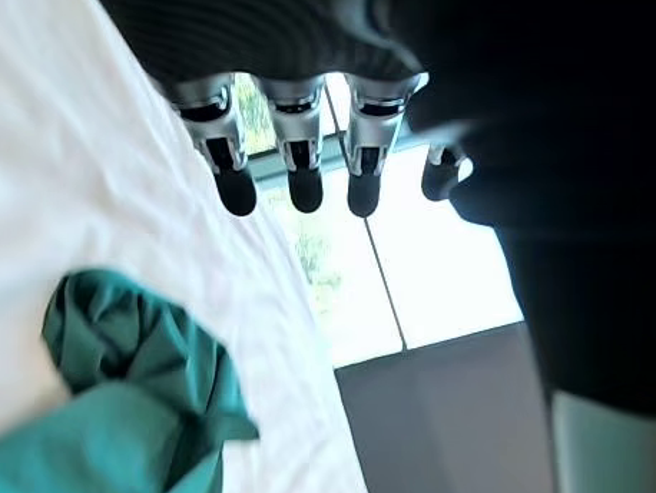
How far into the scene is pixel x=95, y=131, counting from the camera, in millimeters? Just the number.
348

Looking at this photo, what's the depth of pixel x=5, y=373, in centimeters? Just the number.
20.1

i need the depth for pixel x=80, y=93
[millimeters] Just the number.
347

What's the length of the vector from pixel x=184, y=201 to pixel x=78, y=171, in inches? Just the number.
6.3

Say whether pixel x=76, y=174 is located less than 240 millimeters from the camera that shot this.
no

